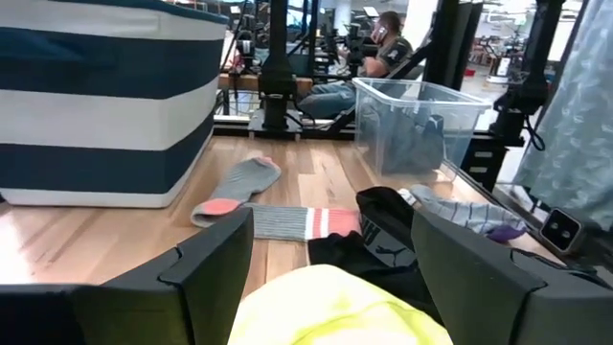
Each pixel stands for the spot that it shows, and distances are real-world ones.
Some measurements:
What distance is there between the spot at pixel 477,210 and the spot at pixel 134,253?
18.0 inches.
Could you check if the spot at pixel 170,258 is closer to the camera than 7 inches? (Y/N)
Y.
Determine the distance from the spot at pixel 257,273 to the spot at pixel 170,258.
11.2 inches.
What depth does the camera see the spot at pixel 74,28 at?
12.6 inches.
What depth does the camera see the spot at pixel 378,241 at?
14.7 inches.
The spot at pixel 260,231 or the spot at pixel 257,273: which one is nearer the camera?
The spot at pixel 257,273.
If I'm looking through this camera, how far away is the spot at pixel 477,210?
17.6 inches.
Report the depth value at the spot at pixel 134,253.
14.0 inches.
